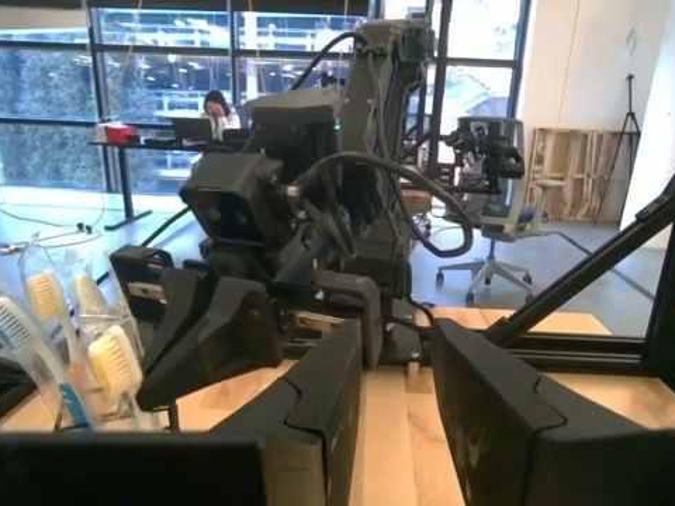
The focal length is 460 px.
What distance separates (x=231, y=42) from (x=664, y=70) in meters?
3.748

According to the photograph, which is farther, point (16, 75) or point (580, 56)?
point (16, 75)

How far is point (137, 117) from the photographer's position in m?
4.507

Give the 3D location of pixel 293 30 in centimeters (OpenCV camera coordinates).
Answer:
(-39.8, -202.2, 415.6)

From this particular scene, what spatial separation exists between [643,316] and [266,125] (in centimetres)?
306.0

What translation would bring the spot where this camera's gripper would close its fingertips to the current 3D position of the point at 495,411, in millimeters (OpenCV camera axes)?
(9, 4, -41)

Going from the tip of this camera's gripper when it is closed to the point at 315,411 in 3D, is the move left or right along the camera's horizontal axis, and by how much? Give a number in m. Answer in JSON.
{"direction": "left", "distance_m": 0.018}

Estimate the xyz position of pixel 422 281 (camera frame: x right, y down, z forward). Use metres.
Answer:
(0.596, 0.201, 3.157)

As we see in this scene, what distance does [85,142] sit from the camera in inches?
181.72

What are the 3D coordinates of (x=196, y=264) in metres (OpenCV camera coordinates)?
(-0.088, 0.008, 0.288)

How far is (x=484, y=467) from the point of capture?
0.073 metres

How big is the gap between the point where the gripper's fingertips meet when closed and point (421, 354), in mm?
458

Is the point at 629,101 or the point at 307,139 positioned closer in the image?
the point at 307,139

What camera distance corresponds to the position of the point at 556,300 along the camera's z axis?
1.712ft

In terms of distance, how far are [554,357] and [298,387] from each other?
0.569 m

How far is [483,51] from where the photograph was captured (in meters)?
3.975

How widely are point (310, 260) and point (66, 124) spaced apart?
5188 mm

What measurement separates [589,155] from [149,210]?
162.56 inches

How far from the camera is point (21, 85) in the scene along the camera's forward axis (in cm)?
453.4

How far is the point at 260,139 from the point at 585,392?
459 millimetres

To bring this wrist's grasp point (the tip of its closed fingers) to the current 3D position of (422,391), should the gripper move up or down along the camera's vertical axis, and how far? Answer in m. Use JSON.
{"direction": "down", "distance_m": 0.137}

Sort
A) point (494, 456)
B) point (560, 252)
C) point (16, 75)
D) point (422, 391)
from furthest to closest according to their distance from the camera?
point (16, 75)
point (560, 252)
point (422, 391)
point (494, 456)

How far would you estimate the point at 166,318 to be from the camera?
0.258 meters

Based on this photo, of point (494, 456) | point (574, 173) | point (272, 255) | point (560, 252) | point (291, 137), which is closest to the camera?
point (494, 456)

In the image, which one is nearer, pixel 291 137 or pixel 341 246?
pixel 291 137

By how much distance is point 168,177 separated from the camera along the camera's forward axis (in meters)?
4.471

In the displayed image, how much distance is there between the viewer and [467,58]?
3995 millimetres
